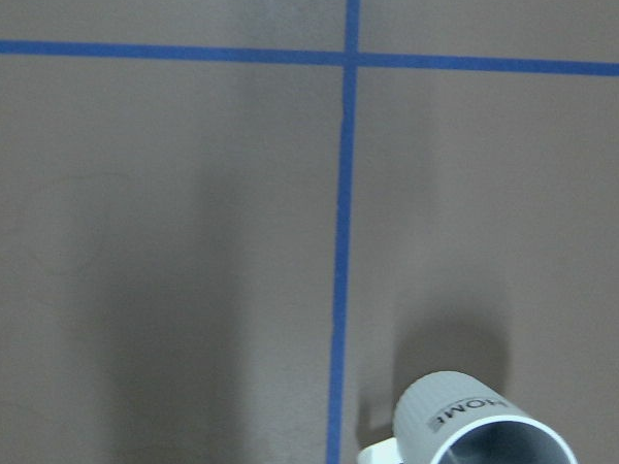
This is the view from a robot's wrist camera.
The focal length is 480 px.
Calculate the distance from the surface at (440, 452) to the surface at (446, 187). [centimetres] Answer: Approximately 18.0 cm.
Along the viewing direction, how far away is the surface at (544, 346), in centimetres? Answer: Approximately 34.7 cm.
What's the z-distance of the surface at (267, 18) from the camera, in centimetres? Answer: Approximately 34.5 cm.
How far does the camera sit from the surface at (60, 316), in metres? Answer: Approximately 0.337 m.
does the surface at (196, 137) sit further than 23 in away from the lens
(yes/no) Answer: No.
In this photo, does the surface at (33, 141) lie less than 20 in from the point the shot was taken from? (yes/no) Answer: Yes.
